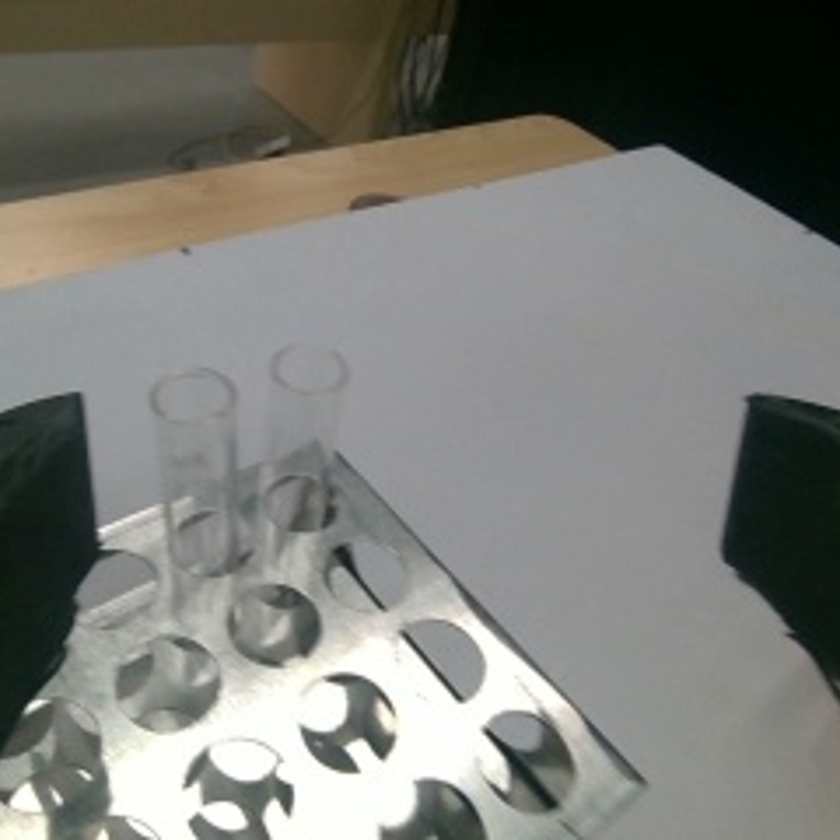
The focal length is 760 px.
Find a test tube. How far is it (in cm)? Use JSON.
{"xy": [194, 397], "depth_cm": 14.1}
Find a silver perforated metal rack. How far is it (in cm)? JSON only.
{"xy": [288, 698], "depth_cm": 13.9}
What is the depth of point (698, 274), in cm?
43.7
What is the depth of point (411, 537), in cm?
17.2
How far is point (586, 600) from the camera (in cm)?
25.9
